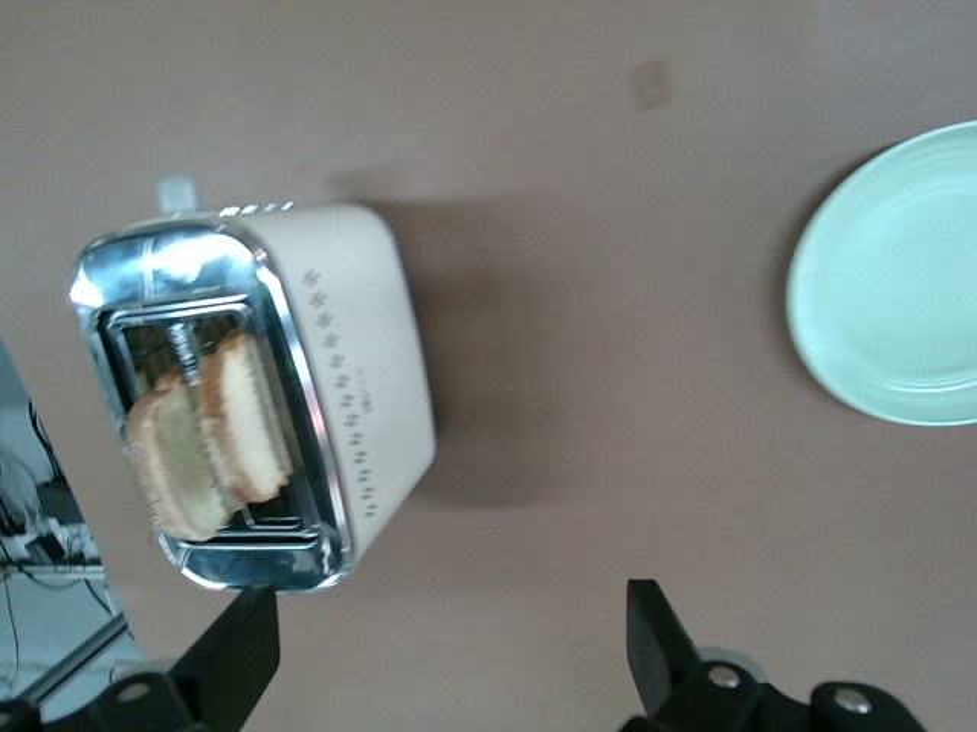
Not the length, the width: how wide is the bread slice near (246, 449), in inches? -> 1.7 in
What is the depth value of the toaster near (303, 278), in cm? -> 34.6 cm
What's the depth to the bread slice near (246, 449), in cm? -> 34.0 cm
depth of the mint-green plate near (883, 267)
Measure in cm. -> 40.2 cm
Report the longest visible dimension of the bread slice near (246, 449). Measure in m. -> 0.094 m
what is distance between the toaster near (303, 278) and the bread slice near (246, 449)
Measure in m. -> 0.104 m
